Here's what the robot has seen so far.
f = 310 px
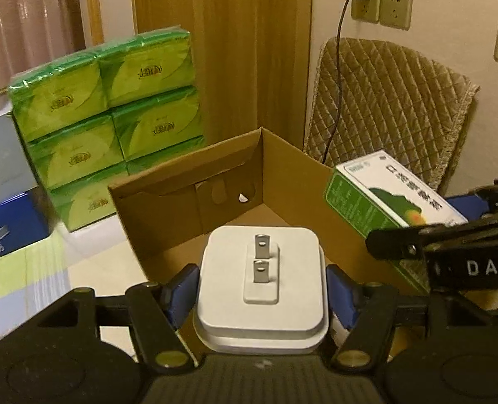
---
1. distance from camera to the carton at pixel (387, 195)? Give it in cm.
roughly 18.1 centimetres
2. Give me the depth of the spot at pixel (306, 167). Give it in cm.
roughly 35.9 centimetres
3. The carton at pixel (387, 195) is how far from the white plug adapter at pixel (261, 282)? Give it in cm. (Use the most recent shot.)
roughly 10.3 centimetres
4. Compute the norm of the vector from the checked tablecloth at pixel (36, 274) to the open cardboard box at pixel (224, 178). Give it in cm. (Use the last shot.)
roughly 32.1 centimetres
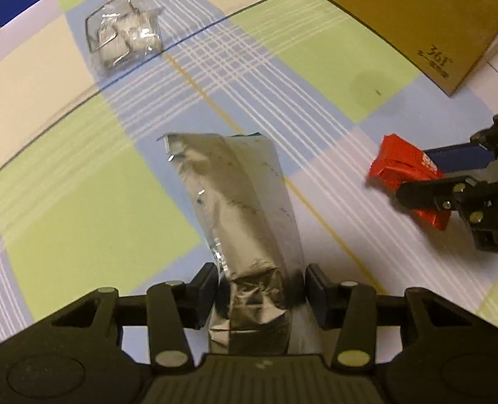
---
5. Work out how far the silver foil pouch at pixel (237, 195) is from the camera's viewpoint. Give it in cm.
roughly 11.4 centimetres
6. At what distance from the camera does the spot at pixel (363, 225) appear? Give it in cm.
roughly 20.2 centimetres
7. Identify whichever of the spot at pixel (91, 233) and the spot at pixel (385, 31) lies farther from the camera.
the spot at pixel (385, 31)
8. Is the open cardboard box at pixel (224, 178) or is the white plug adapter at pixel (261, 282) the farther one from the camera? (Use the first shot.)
the open cardboard box
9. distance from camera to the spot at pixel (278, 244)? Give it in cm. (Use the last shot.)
roughly 11.5 centimetres
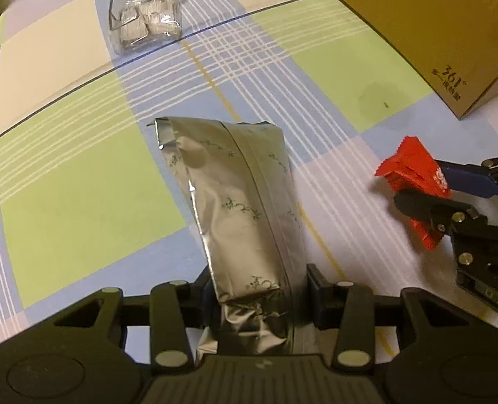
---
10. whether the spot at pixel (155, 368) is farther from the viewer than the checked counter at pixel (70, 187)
no
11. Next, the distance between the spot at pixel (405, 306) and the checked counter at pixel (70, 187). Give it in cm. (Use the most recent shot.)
roughly 23.2 centimetres
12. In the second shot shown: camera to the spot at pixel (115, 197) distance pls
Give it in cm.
roughly 21.5 centimetres
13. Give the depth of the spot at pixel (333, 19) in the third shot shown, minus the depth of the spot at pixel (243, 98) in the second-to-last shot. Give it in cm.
3.8 centimetres
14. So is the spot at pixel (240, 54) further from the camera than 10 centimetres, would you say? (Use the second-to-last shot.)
yes
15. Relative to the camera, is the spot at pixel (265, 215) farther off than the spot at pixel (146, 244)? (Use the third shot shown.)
no
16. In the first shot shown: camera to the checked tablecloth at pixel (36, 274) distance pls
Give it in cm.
roughly 37.9 centimetres
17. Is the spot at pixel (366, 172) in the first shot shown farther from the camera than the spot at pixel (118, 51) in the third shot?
no
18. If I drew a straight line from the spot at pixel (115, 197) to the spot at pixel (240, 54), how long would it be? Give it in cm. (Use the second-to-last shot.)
roughly 16.2 centimetres
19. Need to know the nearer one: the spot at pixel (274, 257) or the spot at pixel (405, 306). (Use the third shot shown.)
the spot at pixel (405, 306)
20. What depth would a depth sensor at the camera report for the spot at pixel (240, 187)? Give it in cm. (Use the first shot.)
roughly 43.4 centimetres
